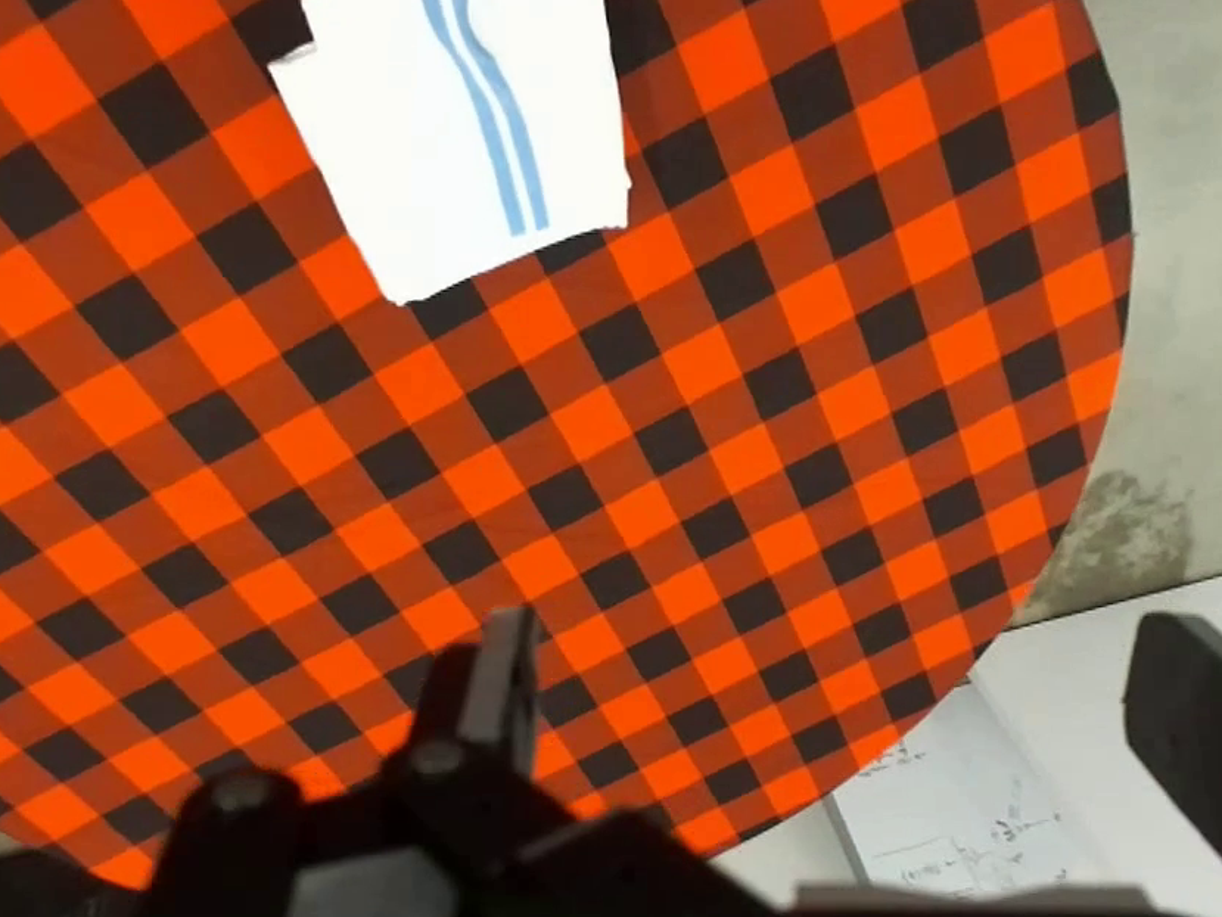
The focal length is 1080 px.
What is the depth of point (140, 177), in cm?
57.7
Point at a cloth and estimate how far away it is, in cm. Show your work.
Location: (476, 142)
Opposite edges: (311, 157), (619, 106)
Apparent size = sqrt((619 - 311)^2 + (157 - 106)^2) = 312 px
Actual size: about 16.6 cm
Distance = focal length * actual size / apparent size = 1080 * 16.6 / 312 = 57.5 cm
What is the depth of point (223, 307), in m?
0.622
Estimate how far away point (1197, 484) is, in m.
1.801
